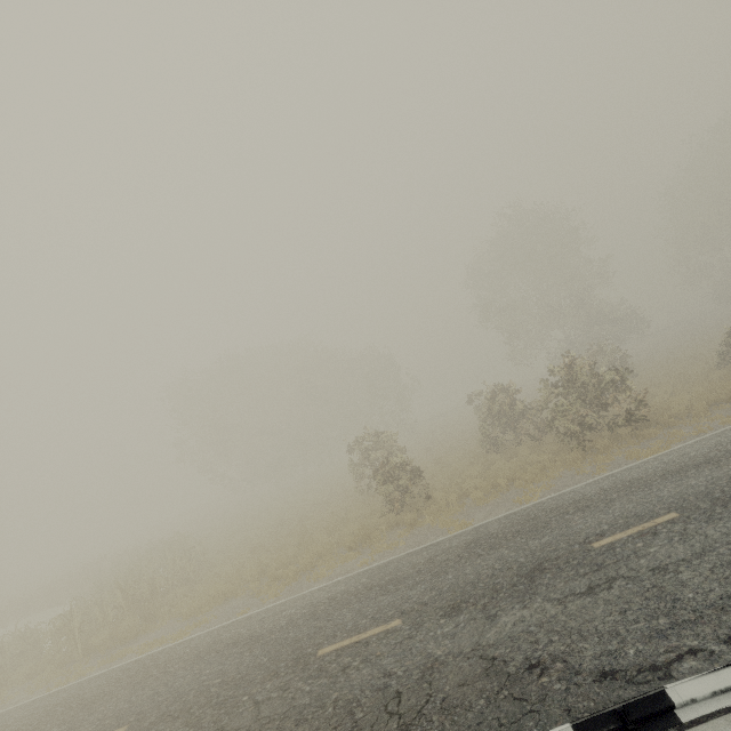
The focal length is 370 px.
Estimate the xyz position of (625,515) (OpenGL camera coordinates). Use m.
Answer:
(5.62, -3.25, -7.90)

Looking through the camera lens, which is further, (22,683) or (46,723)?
(22,683)

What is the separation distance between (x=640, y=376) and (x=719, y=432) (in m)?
14.0

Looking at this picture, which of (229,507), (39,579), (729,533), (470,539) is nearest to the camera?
(729,533)

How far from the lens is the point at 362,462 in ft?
64.9

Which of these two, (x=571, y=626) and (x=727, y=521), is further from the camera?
(x=727, y=521)

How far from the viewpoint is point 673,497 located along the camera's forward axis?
7879mm

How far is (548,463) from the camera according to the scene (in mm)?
13797

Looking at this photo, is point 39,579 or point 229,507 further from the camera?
point 39,579

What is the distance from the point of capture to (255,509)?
111 ft

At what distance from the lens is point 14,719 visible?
32.2 feet

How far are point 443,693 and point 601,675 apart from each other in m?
2.09

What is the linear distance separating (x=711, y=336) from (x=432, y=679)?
1362 inches

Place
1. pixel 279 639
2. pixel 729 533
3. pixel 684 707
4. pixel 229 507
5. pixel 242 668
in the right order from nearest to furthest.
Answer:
1. pixel 684 707
2. pixel 729 533
3. pixel 242 668
4. pixel 279 639
5. pixel 229 507

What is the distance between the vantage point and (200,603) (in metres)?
13.2

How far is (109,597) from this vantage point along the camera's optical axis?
15828mm

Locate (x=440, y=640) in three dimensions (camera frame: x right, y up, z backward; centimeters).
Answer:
(128, -471, -627)

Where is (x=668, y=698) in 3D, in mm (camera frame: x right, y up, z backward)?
(2820, -3096, -3398)

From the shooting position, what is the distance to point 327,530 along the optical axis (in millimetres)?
16203
